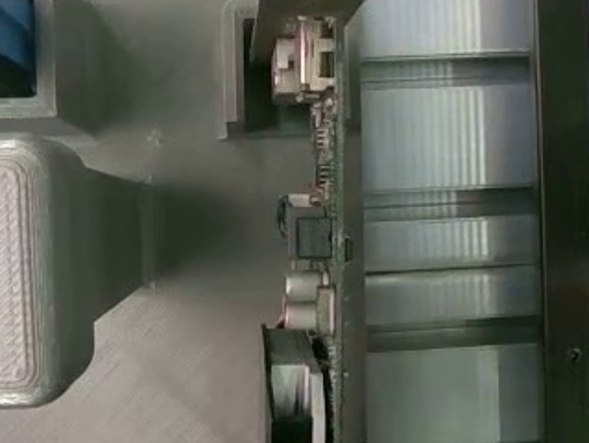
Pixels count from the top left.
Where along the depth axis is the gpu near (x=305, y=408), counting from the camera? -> The depth is 13.7 centimetres.
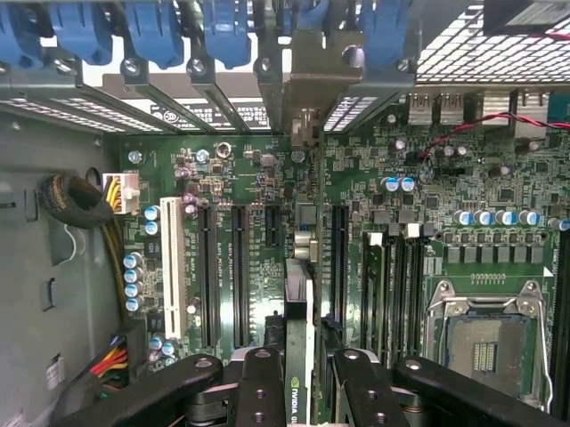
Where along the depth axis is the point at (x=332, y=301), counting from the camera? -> The depth is 22.1 centimetres.
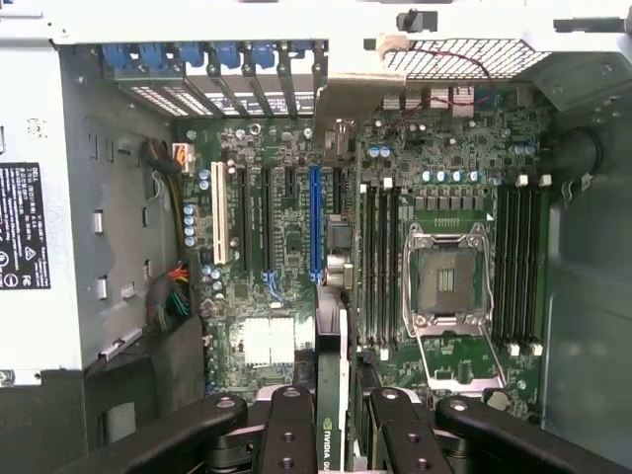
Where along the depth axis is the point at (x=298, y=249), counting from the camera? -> The depth is 34.4 centimetres.
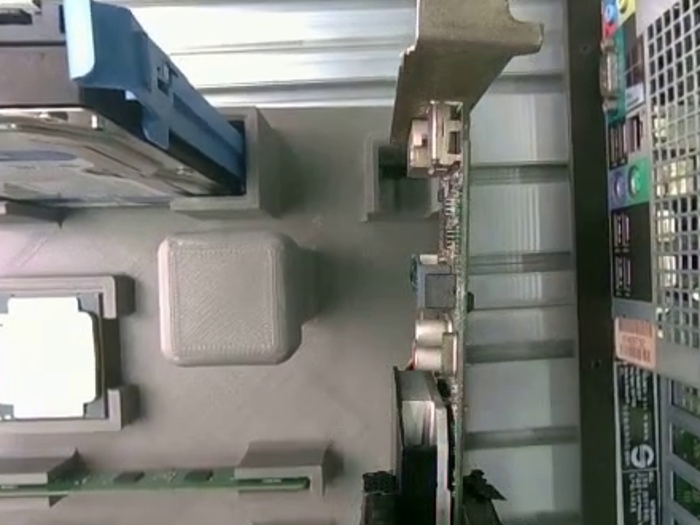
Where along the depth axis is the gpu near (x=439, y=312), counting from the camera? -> The depth is 14.9 centimetres.
